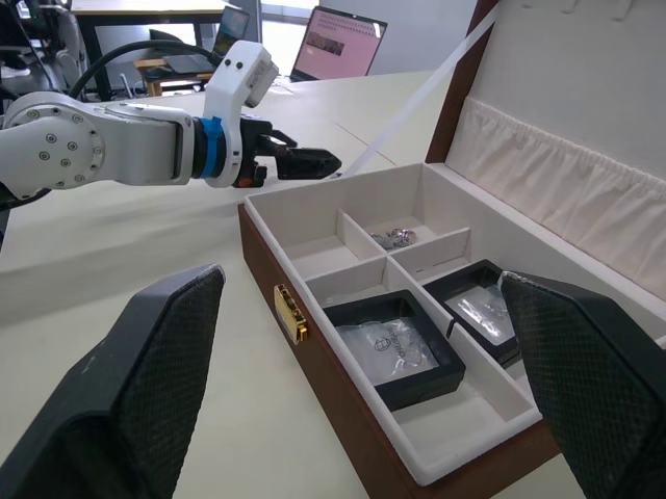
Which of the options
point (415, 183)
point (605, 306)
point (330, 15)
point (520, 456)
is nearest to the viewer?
point (605, 306)

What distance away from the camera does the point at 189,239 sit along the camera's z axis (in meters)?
0.349

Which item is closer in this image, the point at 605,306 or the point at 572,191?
the point at 605,306

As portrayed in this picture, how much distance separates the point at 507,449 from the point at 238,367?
153mm

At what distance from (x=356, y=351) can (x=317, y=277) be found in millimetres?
56

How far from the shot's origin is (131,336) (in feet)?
0.212

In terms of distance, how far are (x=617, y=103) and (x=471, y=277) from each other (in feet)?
0.468

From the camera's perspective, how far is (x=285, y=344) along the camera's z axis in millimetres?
265

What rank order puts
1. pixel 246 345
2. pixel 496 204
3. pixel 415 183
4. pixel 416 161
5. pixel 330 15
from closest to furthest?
pixel 246 345 → pixel 496 204 → pixel 415 183 → pixel 416 161 → pixel 330 15

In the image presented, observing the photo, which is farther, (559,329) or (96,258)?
(96,258)

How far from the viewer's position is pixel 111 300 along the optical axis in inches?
11.36

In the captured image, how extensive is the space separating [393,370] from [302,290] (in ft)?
0.249

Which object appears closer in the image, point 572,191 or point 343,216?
point 572,191

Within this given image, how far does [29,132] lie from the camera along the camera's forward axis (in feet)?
0.836

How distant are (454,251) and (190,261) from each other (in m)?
0.211

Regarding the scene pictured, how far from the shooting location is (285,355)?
0.258 metres

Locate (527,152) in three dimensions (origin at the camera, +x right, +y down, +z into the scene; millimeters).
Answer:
(146, -72, 300)

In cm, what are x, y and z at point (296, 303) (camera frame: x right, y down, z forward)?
(-2.0, 3.0, 22.8)

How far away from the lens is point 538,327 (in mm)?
86

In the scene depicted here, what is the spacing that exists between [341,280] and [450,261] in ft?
0.323

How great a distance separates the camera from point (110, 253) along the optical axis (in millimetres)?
330

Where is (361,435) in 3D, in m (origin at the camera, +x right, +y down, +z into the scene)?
(0.014, 0.085, 0.185)

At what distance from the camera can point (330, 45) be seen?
1185 mm
